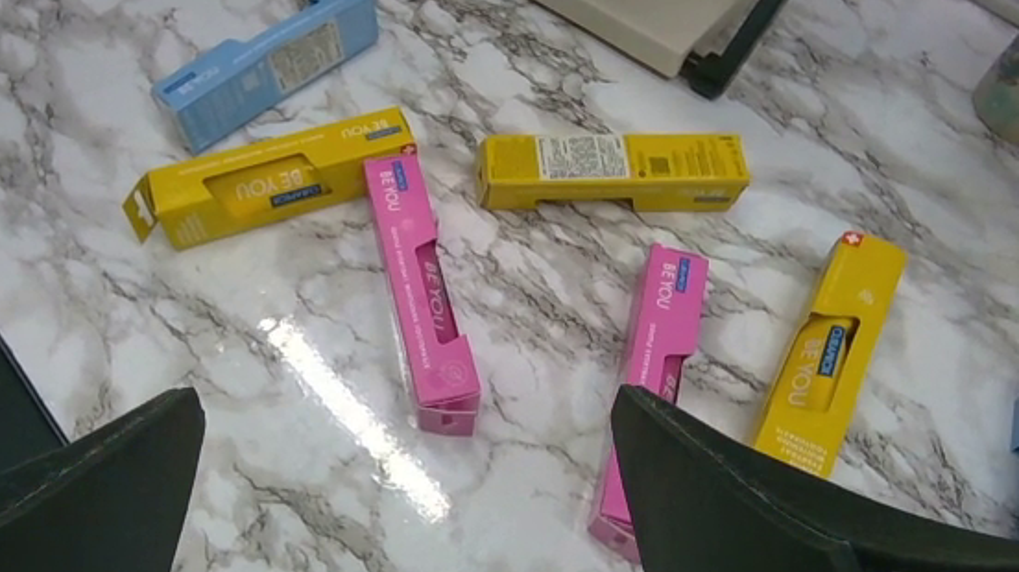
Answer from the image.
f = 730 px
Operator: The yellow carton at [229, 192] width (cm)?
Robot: Looks like 5cm.
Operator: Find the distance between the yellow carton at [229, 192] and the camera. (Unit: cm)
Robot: Around 43cm.
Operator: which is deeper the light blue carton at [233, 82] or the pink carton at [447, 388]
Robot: The light blue carton is further.
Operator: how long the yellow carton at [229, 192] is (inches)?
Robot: 7in, roughly.
